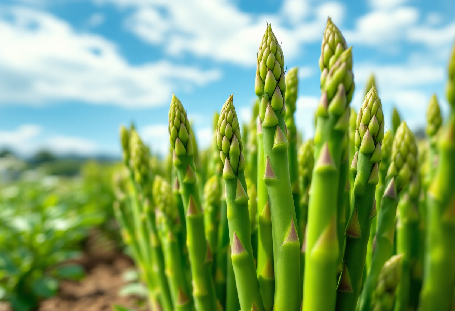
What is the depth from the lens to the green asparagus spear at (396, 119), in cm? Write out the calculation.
Opposite edges: (393, 106), (393, 135)
Real span parallel to the image plane ≈ 2.3 cm
Apparent span = 135 - 106 = 29 px
Focal length ≈ 400 px
Distance = focal length · real span / apparent span = 400 · 2.3 / 29 = 31.7 cm
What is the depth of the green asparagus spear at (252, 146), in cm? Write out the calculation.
Opposite edges: (255, 100), (252, 182)
Real span parallel to the image plane ≈ 6.2 cm
Apparent span = √((255 - 252)² + (182 - 100)²) = 82 px
Distance = focal length · real span / apparent span = 400 · 6.2 / 82 = 30.2 cm
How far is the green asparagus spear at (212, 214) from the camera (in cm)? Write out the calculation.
Opposite edges: (213, 175), (212, 255)
Real span parallel to the image plane ≈ 5.1 cm
Apparent span = √((213 - 212)² + (255 - 175)²) = 80 px
Distance = focal length · real span / apparent span = 400 · 5.1 / 80 = 25.5 cm
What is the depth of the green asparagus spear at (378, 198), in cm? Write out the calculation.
Opposite edges: (389, 129), (368, 273)
Real span parallel to the image plane ≈ 9.1 cm
Apparent span = √((389 - 368)² + (273 - 129)²) = 146 px
Distance = focal length · real span / apparent span = 400 · 9.1 / 146 = 24.9 cm
